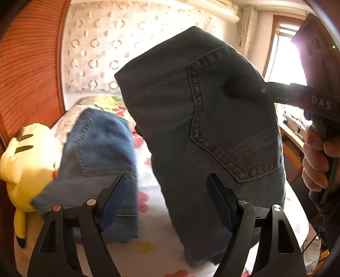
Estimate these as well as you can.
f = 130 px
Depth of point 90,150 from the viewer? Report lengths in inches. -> 8.3 inches
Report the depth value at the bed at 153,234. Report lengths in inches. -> 6.4 inches
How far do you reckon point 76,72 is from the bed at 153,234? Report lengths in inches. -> 81.0 inches
